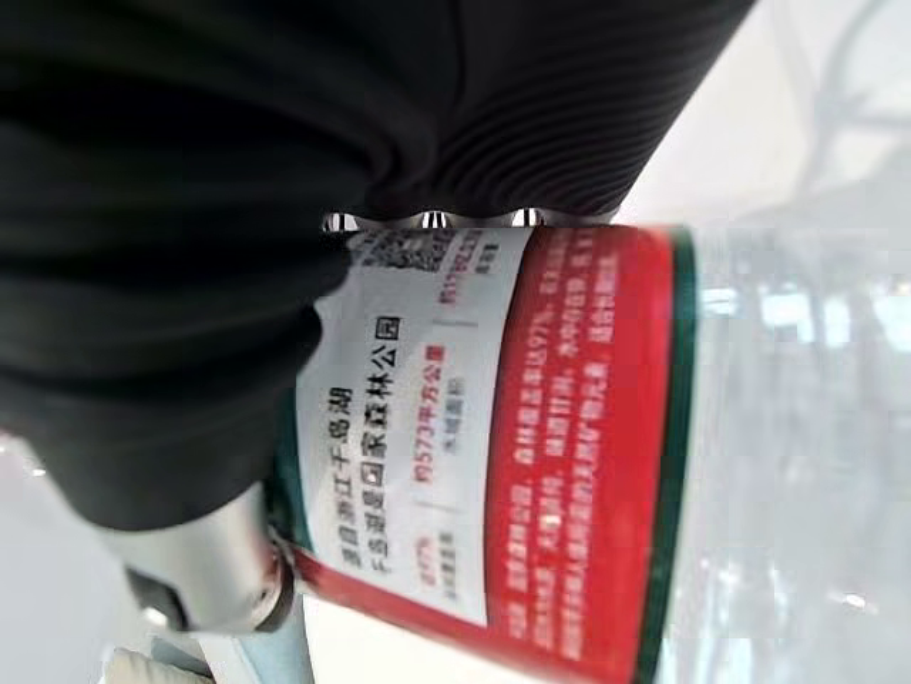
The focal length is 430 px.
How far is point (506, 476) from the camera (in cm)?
6.5
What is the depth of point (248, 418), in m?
0.06
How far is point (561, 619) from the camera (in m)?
0.07
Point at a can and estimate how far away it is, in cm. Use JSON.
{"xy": [481, 459], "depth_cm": 6.6}
